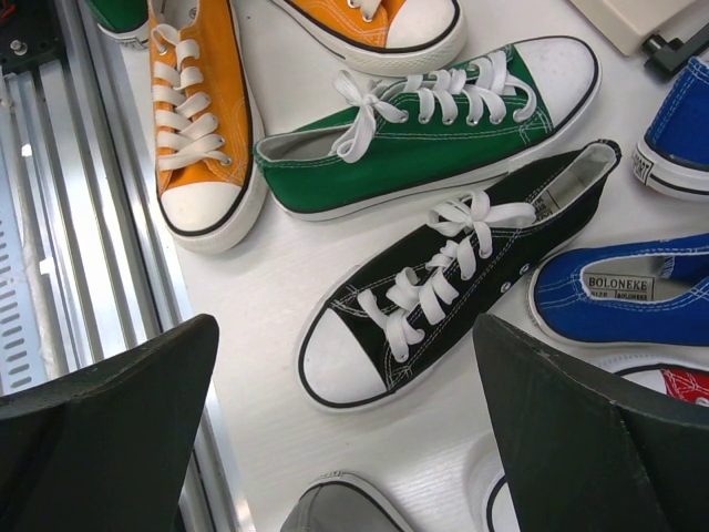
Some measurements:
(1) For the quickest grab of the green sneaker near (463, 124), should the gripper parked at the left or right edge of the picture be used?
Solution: Right.
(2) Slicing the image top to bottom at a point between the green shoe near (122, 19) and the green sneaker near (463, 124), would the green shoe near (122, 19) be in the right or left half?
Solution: Left.
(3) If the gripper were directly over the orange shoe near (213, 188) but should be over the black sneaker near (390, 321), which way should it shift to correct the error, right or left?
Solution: Right.
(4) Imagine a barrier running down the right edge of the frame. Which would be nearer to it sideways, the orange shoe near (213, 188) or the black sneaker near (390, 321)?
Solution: The black sneaker.
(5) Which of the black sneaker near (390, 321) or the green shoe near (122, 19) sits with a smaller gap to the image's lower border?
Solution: The black sneaker.
